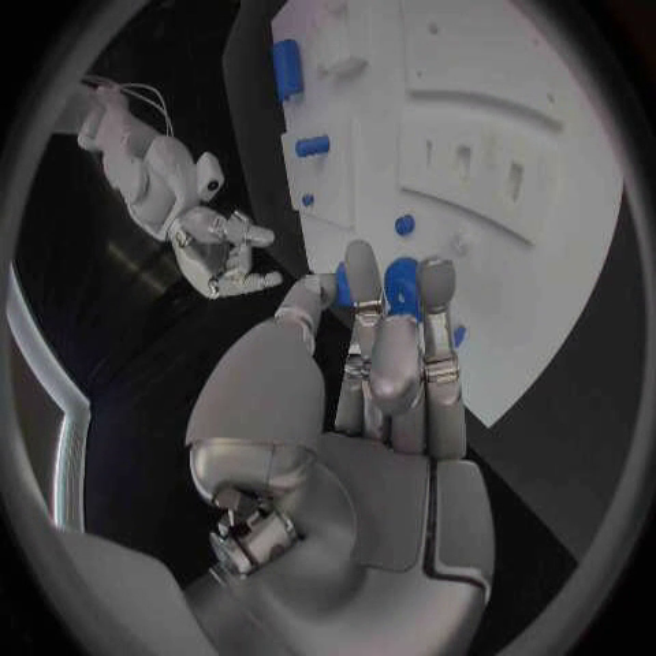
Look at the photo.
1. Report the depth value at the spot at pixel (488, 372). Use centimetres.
14.4 cm
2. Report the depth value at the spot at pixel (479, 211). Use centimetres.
9.2 cm
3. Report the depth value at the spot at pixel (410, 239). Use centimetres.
16.1 cm
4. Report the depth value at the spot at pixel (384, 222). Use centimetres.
17.5 cm
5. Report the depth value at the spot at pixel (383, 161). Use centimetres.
13.6 cm
